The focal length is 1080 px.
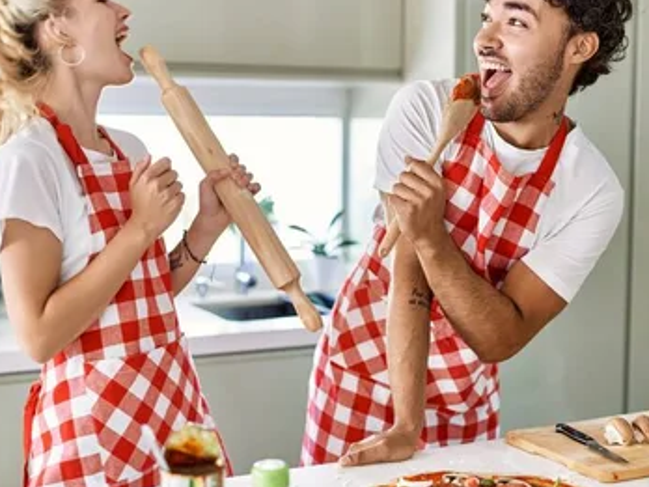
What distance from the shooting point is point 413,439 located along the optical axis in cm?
166

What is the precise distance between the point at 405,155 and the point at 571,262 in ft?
1.18

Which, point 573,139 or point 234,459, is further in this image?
point 234,459

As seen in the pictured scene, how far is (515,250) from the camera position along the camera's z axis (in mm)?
1983

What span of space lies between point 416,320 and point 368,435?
268 millimetres

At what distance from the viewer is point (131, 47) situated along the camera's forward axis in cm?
266

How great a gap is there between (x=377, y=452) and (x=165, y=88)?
697 millimetres

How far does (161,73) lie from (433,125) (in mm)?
530

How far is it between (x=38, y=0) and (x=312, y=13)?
3.81 ft

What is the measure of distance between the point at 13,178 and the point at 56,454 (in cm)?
43

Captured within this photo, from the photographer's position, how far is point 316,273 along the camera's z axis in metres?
3.39

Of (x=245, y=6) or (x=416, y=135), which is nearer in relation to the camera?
(x=416, y=135)

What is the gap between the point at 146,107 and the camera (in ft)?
10.5

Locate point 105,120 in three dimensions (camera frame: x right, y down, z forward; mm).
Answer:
(-632, -355, 3112)

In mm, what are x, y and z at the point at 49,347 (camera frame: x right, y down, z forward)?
(-420, 159, 1656)

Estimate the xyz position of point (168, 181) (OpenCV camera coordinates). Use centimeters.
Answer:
(-25, -10, 176)

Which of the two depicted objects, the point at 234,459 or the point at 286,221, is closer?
the point at 234,459

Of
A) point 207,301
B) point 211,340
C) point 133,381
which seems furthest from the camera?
point 207,301

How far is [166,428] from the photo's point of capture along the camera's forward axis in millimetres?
1739

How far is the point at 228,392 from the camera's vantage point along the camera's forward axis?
2677 millimetres

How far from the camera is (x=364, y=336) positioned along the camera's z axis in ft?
6.61

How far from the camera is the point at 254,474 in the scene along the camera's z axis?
1.18 m

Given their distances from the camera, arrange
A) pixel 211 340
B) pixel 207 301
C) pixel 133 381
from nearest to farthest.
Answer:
1. pixel 133 381
2. pixel 211 340
3. pixel 207 301
